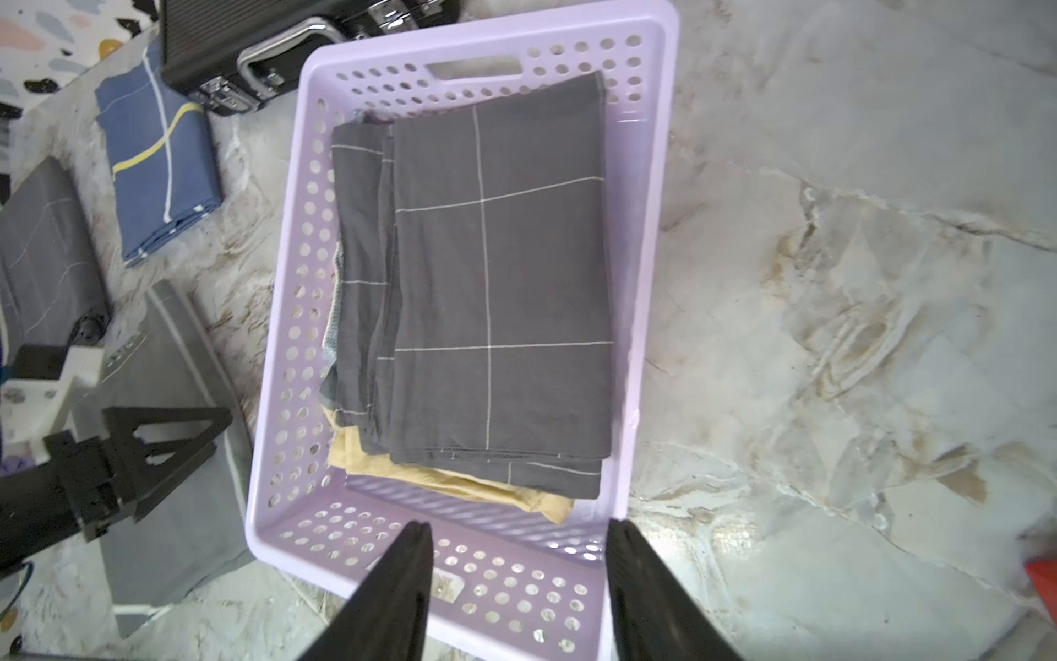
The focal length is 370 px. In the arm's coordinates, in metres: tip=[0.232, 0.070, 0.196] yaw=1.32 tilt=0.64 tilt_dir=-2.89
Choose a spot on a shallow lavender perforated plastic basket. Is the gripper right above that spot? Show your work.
Shallow lavender perforated plastic basket: at (519, 574)
Where the gripper would land: (598, 442)
Offset right in the image ≈ -0.056 m
Offset up in the image ≈ -0.090 m
Image right, in the arm's axes = (cos(yaw), sin(yaw)) = (cos(1.32), sin(1.32)) = (0.248, 0.969)
Image up, in the arm's axes = (-sin(yaw), cos(yaw)) = (-0.969, 0.248)
Move = offset right * image right + offset up * image up = -0.056 * (0.248, 0.969) + (-0.090) * (-0.969, 0.248) = (0.073, -0.077) m
Goal = tip + move = (0.232, 0.070) + (0.073, -0.077) = (0.305, -0.007) m
Distance to move = sqrt(0.073^2 + (-0.077)^2) = 0.106 m
Lined up (within 0.02 m)? 0.106 >= 0.02, so no
